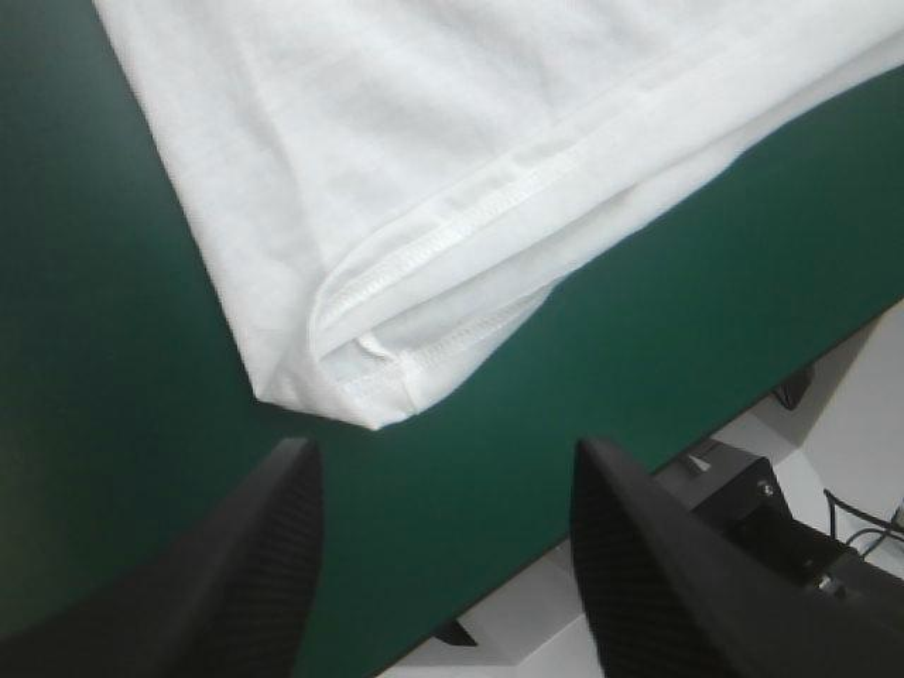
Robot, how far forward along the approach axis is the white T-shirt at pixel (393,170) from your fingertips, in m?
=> 0.122 m.
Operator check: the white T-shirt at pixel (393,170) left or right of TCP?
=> Left.
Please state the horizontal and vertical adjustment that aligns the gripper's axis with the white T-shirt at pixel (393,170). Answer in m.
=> 0.017 m left; 0.033 m up.
